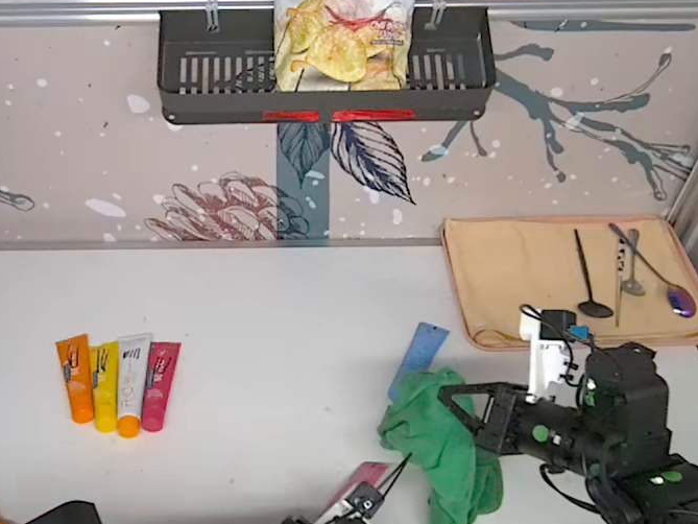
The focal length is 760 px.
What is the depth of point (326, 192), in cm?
122.9
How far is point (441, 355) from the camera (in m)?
1.099
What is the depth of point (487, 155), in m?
1.183
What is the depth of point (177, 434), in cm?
101.1
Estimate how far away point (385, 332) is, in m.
1.118
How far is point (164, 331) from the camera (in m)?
1.121
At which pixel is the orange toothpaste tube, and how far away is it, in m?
(75, 354), 1.087 m
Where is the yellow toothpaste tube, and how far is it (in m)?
(104, 358), 1.082 m
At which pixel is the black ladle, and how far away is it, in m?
(593, 308), 1.142 m
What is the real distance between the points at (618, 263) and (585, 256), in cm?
5.1
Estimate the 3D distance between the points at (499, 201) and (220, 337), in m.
0.514
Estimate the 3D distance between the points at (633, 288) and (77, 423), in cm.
84.1
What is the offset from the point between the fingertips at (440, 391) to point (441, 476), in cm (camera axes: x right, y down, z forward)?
0.1, 9.1, 0.0
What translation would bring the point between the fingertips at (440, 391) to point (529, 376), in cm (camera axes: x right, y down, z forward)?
6.9, -2.4, -8.0
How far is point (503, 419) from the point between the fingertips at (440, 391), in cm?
10.8
